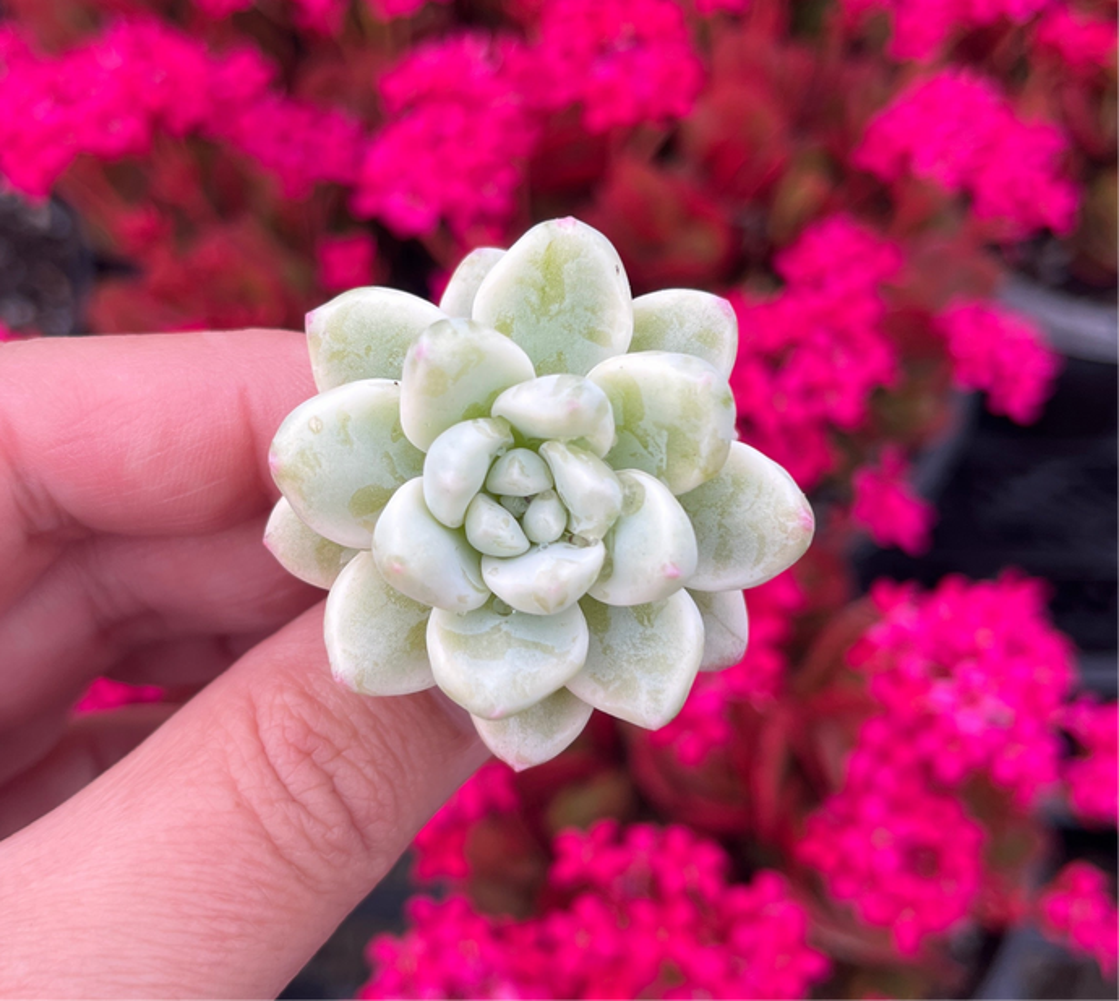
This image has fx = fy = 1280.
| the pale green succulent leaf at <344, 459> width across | 1.6 cm |
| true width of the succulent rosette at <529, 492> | 5.0 cm |
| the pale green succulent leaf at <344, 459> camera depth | 12.3 cm |
